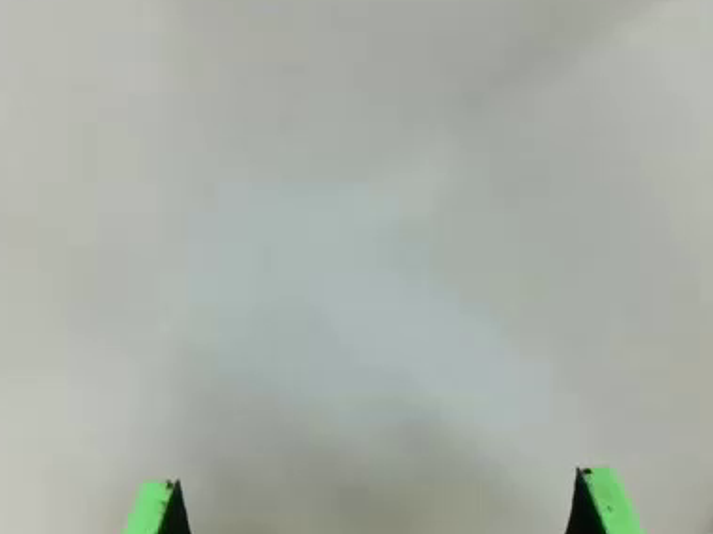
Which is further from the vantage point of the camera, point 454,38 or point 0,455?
point 454,38

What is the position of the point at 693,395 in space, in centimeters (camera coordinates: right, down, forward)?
(14.7, 5.4, 27.1)

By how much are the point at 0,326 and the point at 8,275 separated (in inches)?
0.78

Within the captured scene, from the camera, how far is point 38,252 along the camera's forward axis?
24.3cm

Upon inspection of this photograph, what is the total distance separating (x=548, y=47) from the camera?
286 millimetres

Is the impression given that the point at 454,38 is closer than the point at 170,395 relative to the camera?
No

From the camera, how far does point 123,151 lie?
254mm

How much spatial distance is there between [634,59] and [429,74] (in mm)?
102

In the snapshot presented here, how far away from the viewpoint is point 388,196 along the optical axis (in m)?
0.265

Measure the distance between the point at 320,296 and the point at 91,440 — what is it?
4.02 inches

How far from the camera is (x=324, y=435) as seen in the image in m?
0.247

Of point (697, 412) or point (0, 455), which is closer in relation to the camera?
point (0, 455)

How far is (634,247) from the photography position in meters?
0.277

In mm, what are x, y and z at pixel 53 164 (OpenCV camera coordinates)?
(-118, -42, 249)

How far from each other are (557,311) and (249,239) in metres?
0.125

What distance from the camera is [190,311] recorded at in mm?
248

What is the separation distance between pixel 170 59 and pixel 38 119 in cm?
5.9

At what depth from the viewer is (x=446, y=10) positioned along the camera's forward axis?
0.926ft

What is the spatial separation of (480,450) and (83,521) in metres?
0.154

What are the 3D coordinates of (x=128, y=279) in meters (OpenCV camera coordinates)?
(-0.085, 0.004, 0.246)

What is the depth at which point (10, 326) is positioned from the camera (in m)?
0.237
